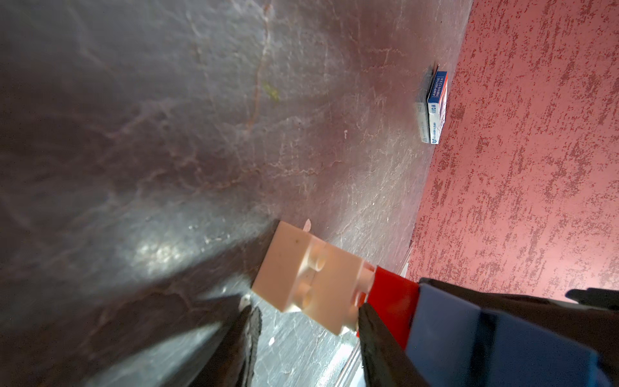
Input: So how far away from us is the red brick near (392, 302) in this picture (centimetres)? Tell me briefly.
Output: Close to 9.2 centimetres.
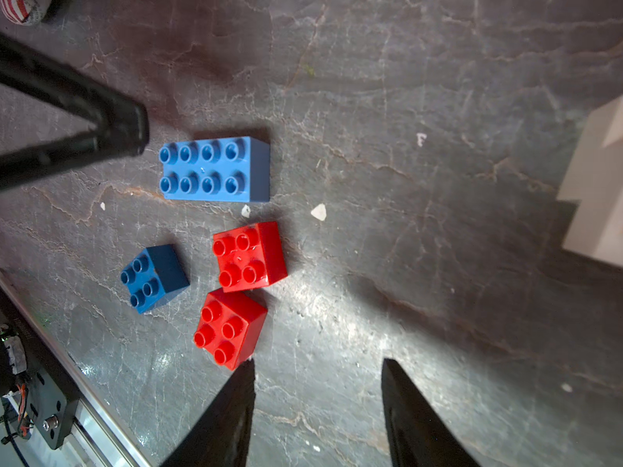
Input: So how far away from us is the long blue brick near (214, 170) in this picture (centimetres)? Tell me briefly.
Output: Close to 14.5 centimetres.
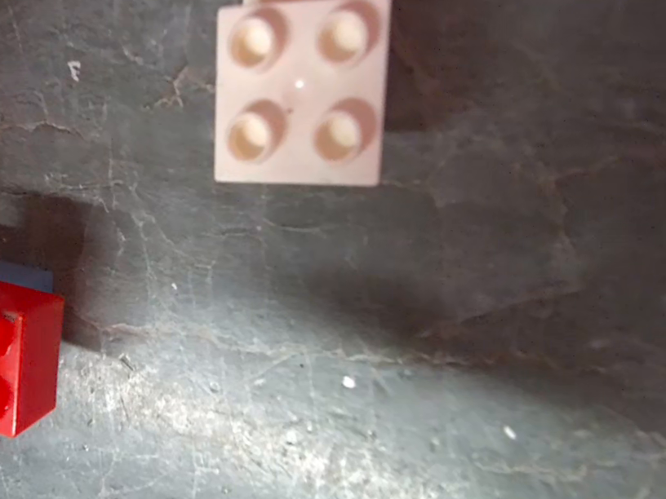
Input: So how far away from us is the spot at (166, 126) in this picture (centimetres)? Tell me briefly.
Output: Close to 14.8 centimetres.
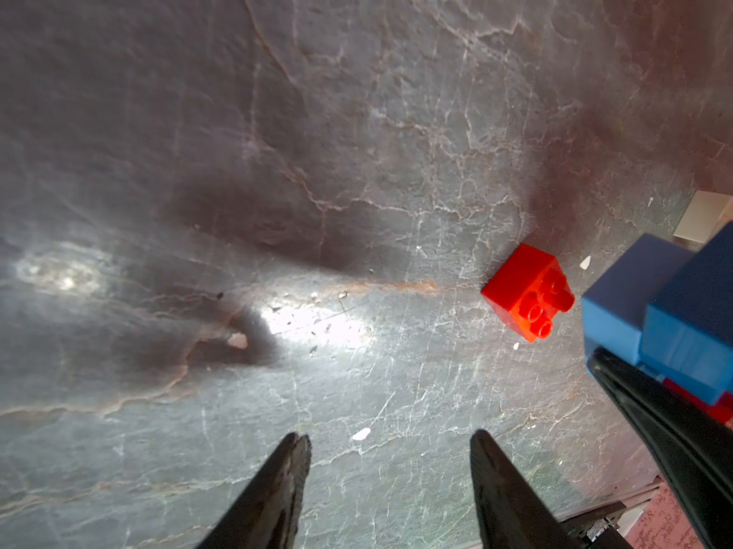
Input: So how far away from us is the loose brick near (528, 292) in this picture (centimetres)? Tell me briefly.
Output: Close to 13.3 centimetres.
